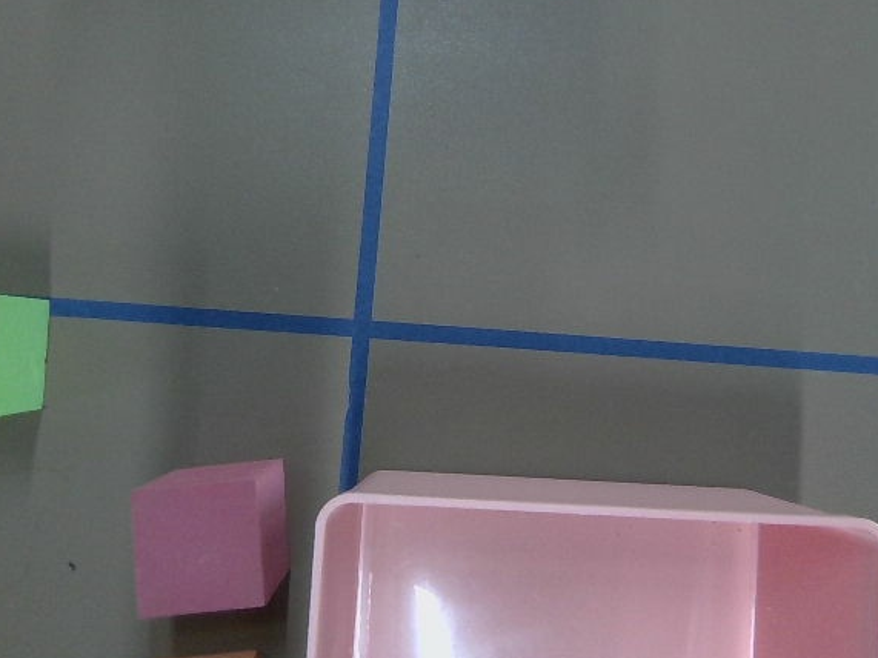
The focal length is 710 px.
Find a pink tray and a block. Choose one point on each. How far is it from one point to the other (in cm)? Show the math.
Pink tray: pixel (445, 569), depth: about 40.0 cm
Block: pixel (0, 329), depth: about 35.3 cm
Difference across the image: about 26.0 cm
Depth difference = 40.0 - 35.3 = 4.7 cm
Total distance = sqrt(difference across the image^2 + depth difference^2) = sqrt(26.0^2 + 4.7^2) = 26.4 cm
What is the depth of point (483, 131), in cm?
41.4
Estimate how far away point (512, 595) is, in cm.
40.1
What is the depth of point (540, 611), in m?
0.401
